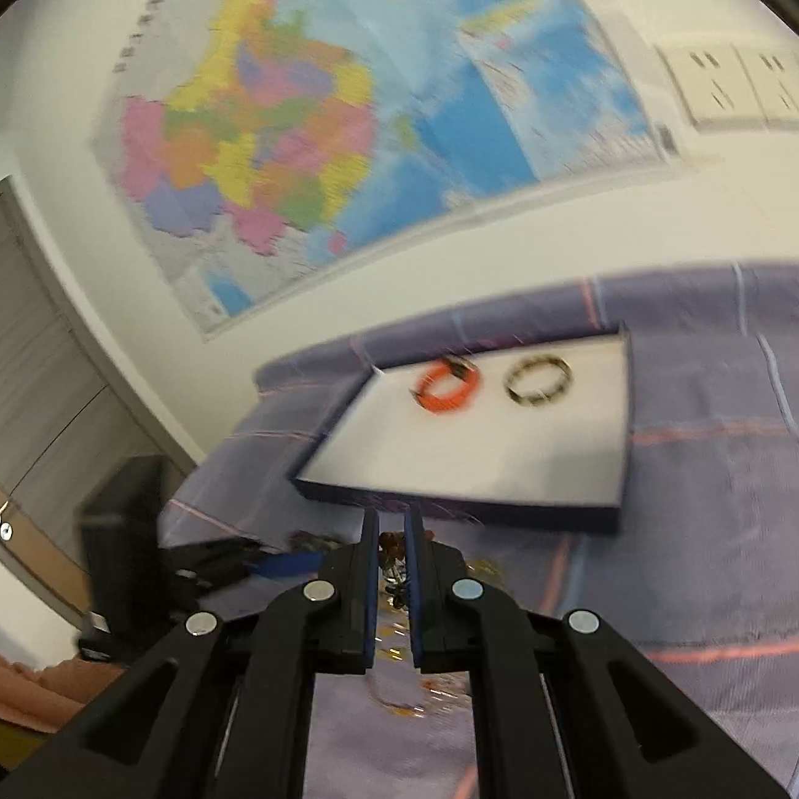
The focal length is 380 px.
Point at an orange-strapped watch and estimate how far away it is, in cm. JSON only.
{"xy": [456, 367], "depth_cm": 38.0}
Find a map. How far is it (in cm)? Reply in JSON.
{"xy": [268, 139], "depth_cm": 37.9}
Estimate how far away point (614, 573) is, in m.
0.169
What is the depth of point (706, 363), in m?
0.220
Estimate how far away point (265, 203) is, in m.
0.464
